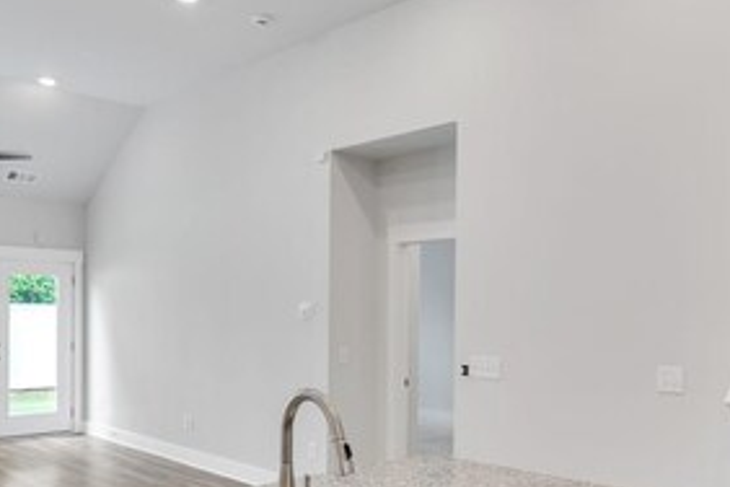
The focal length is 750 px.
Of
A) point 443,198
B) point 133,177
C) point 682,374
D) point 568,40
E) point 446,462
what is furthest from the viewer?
point 133,177

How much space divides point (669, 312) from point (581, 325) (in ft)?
1.56

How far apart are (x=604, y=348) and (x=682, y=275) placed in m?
0.54

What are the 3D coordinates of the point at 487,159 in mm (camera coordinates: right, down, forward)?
(723, -477, 4455)

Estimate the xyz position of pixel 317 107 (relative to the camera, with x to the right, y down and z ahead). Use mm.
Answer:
(-357, -991, 5699)

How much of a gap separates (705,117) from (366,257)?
2.82m

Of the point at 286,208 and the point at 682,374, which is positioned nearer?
the point at 682,374

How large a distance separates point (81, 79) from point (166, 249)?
1.70 metres

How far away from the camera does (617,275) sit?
150 inches

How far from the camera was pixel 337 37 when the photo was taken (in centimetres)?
558

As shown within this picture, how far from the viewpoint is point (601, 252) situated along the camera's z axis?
3876 millimetres

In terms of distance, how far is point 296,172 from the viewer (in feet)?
19.2

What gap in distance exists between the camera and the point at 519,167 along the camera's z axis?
4292 millimetres

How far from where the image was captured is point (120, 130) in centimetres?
796

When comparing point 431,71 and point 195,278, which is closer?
point 431,71

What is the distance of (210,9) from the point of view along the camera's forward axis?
527cm

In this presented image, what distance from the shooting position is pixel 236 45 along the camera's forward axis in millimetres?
5990

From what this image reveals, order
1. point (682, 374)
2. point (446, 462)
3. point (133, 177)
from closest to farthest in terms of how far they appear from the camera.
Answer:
point (446, 462) < point (682, 374) < point (133, 177)

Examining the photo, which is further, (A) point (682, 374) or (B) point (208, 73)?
(B) point (208, 73)

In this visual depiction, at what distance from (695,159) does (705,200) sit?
207 mm

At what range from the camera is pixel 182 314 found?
6982 mm

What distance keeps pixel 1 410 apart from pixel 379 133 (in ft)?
18.8

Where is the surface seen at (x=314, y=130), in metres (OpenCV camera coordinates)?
(-0.38, -0.82, 5.71)
